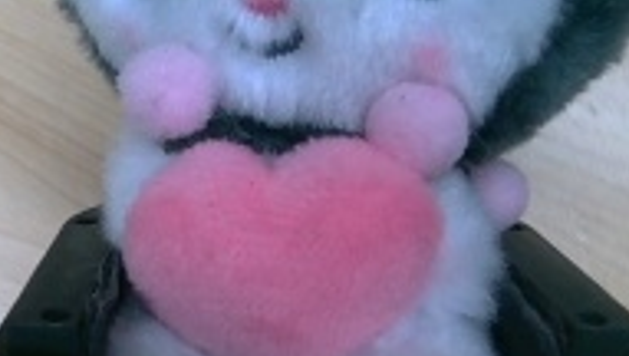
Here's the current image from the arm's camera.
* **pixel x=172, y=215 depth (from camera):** 6.2 centimetres
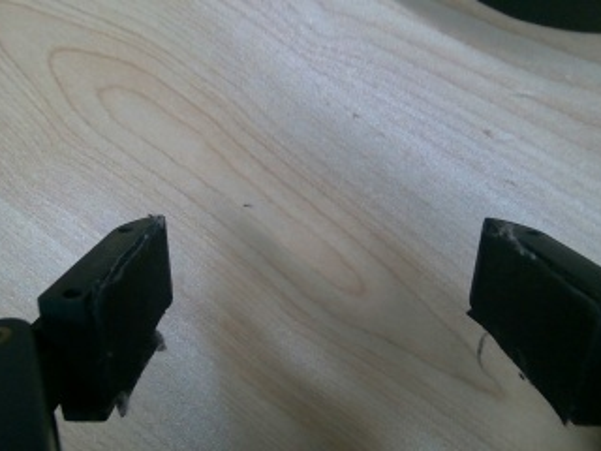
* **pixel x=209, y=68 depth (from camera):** 12.9 centimetres
